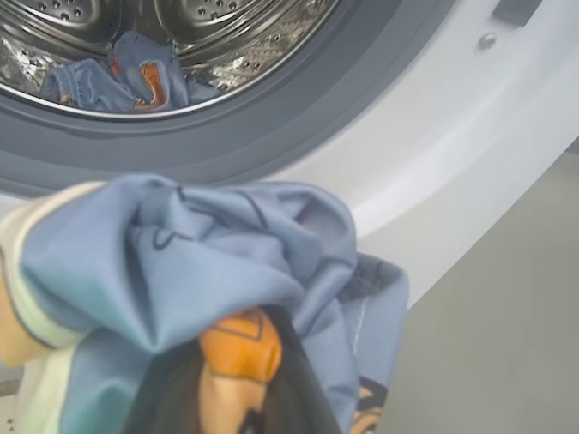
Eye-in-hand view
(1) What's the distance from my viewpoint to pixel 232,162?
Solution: It's about 24.7 cm away.
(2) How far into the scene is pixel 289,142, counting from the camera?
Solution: Roughly 24.6 cm from the viewpoint.
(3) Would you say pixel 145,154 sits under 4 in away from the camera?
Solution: No.
